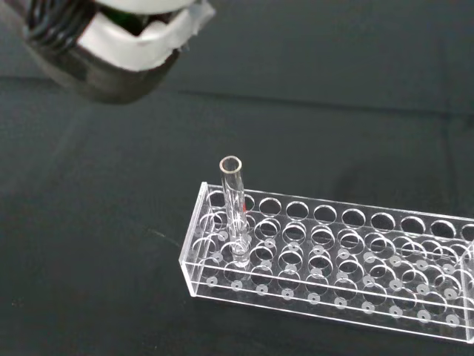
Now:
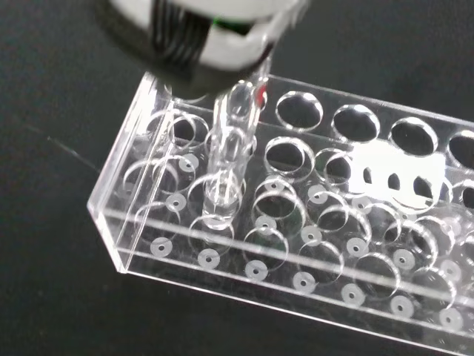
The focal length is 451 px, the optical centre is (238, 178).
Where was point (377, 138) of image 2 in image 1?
[308, 215]
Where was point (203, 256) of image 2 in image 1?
[233, 284]
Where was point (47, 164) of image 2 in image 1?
[149, 243]
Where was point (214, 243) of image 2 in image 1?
[238, 273]
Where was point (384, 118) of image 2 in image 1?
[311, 206]
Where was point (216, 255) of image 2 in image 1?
[240, 283]
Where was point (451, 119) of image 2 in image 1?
[344, 203]
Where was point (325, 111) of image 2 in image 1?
[282, 205]
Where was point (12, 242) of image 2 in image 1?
[136, 284]
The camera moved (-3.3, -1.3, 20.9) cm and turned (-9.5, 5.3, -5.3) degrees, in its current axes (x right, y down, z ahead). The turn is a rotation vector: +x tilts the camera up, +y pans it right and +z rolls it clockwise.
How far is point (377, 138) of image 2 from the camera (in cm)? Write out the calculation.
Match in image 1: (308, 215)
Lens distortion: small
Corrected for the turn = (308, 215) rotated by (9.5, -5.3, 5.3) degrees = (265, 144)
Disparity in x = 265 - 377 = -112 px
Pixels from centre = 265 - 238 = 27 px
Depth = (focal length * move right - pixels from centre * move ahead) / disparity = (451 * (-3.3) - 27 * 20.9) / (-112) = (-1488.3 - 564.3) / (-112) = -2052.6 / (-112) = 18.3 cm
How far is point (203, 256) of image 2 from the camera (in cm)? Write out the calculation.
Match in image 1: (233, 284)
Lens distortion: small
Corrected for the turn = (233, 284) rotated by (9.5, -5.3, 5.3) degrees = (186, 205)
Disparity in y = 205 - 256 = -51 px
Pixels from centre = 205 - 178 = 27 px
Depth = (focal length * move down - pixels from centre * move ahead) / disparity = (451 * (-1.3) - 27 * 20.9) / (-51) = (-586.3 - 564.3) / (-51) = -1150.6 / (-51) = 22.6 cm
